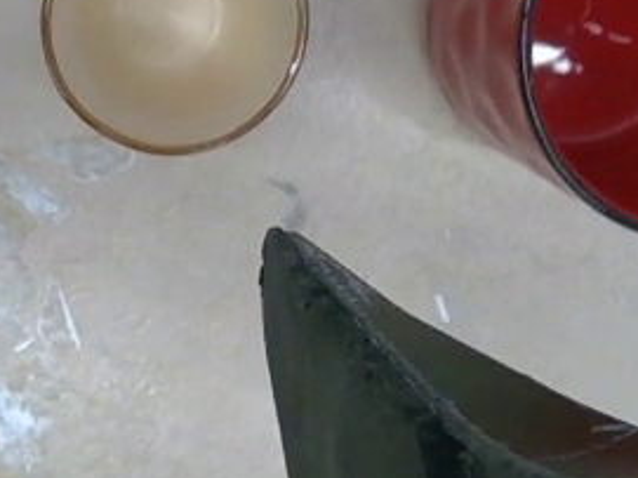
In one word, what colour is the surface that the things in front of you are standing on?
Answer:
Beige
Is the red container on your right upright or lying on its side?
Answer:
Standing upright
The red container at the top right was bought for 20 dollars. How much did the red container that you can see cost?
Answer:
The red container cost 20 dollars.
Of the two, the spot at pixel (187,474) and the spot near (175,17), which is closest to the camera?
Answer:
The spot near (175,17)
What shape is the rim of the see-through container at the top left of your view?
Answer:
The rim is round.
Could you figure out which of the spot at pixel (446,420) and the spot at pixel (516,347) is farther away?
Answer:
The spot at pixel (516,347)
